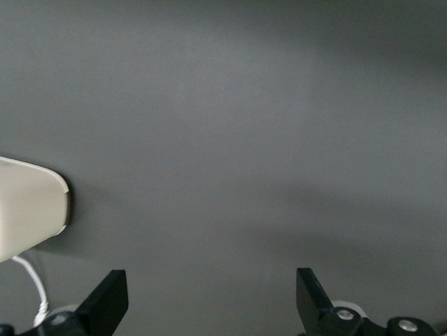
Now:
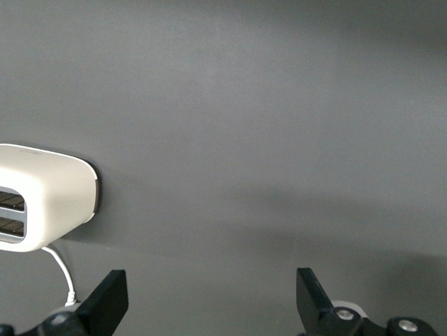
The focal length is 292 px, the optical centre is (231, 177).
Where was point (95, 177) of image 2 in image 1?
[66, 190]
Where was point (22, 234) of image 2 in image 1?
out of view
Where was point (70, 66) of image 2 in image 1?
[44, 77]
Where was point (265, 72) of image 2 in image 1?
[237, 87]
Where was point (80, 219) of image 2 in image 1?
[50, 232]
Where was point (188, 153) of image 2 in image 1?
[160, 168]
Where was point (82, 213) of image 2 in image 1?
[51, 225]
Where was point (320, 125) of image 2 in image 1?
[295, 144]
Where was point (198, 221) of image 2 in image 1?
[170, 237]
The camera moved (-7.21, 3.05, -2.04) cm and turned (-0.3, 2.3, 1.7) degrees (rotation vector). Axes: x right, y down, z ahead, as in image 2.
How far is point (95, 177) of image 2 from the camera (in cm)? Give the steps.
Same point in image 1: (66, 190)
Lens distortion: small
Corrected for the turn = (66, 190) rotated by (0.3, -2.3, -1.7) degrees = (51, 194)
Disparity in x = 51 - 95 = -44 px
Pixels from centre = 51 - 231 = -180 px
Depth = (focal length · move right - pixels from centre · move ahead) / disparity = (292 · (-7.21) - (-180) · (-2.04)) / (-44) = (-2105.32 - 367.2) / (-44) = -2472.52 / (-44) = 56.2 cm
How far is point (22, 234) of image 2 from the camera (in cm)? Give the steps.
Same point in image 1: out of view, so can't triangulate
Depth ≈ 45.1 cm
